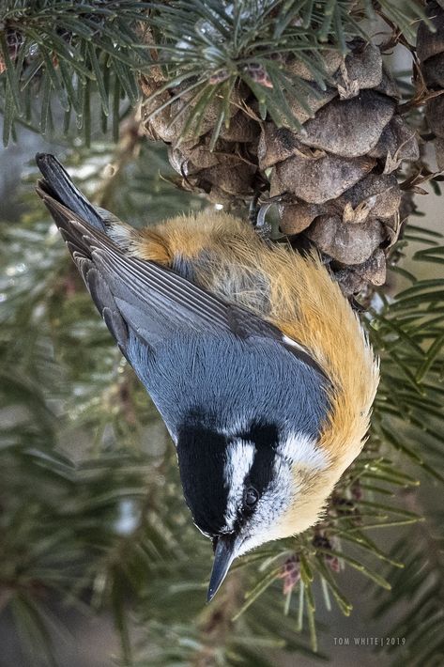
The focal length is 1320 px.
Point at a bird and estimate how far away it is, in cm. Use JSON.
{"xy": [231, 360], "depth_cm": 28.7}
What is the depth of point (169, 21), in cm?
22.1
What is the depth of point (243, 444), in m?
0.28
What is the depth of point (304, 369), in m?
0.28
